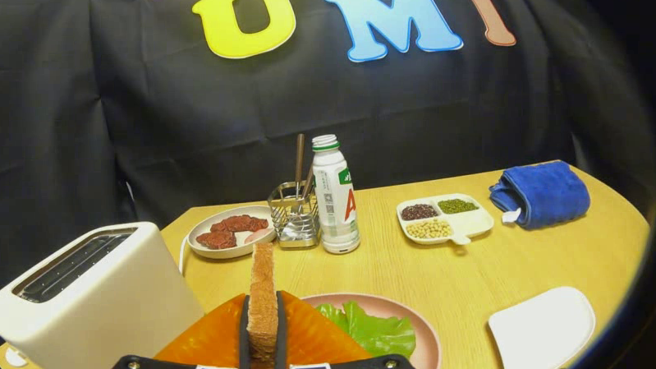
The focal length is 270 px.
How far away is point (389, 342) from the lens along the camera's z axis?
0.195 meters

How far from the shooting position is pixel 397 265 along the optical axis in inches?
14.41

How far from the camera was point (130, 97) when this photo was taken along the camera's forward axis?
0.676 m

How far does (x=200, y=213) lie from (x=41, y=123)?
0.641 meters

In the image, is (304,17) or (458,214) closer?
(458,214)

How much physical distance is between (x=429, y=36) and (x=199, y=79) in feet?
2.251

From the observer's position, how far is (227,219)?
1.918 ft

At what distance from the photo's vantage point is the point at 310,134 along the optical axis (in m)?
0.715

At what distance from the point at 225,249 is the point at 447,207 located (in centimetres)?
41.6

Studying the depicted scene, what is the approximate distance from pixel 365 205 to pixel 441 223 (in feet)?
0.668

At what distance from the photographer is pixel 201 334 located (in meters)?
0.088

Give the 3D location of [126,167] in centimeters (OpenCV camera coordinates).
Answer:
(-70.3, -7.7, 75.8)

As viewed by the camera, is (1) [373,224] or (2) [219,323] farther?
(1) [373,224]

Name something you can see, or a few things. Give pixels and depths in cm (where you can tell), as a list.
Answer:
- white bottle (335, 196): 39.3 cm
- blue cloth (542, 194)
- wire utensil holder (295, 214)
- green leafy greens (377, 331): 21.2 cm
- pink plate (427, 352): 18.9 cm
- white toaster (94, 298): 11.6 cm

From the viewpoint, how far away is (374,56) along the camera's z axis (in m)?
0.654

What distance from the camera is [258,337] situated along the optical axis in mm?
93

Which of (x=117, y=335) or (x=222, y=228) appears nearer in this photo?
(x=117, y=335)

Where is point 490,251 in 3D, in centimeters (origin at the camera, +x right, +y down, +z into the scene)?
(25.5, 10.9, 34.4)
